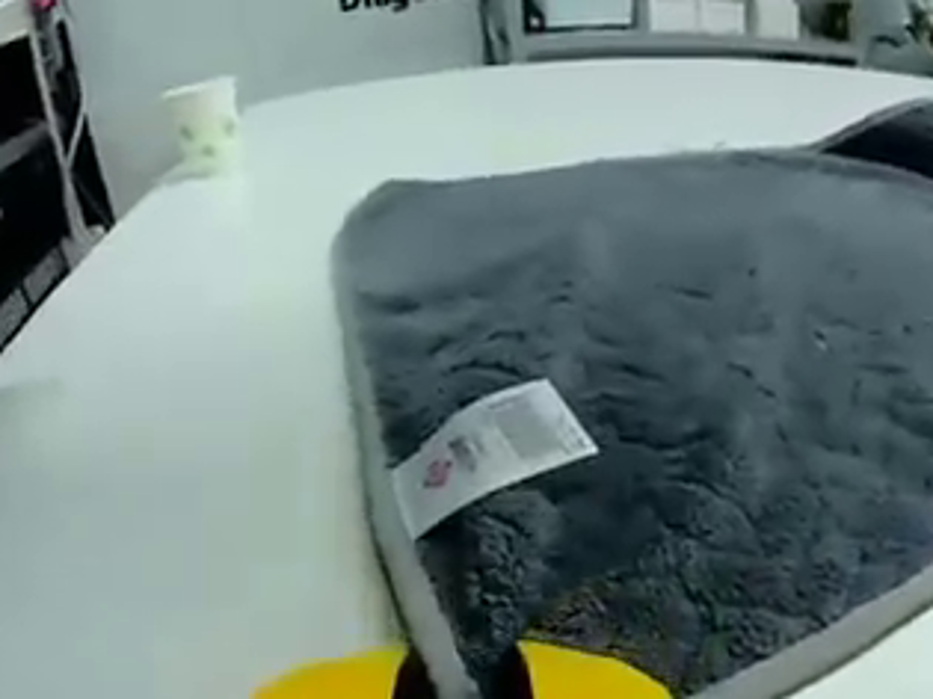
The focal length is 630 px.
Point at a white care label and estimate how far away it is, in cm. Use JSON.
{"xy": [513, 433], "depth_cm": 17.6}
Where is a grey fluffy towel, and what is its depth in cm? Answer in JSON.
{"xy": [842, 356], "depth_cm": 19.2}
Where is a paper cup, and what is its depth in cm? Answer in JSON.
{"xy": [205, 114], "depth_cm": 48.7}
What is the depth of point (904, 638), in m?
0.109
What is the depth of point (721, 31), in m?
2.097
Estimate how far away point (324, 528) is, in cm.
16.5
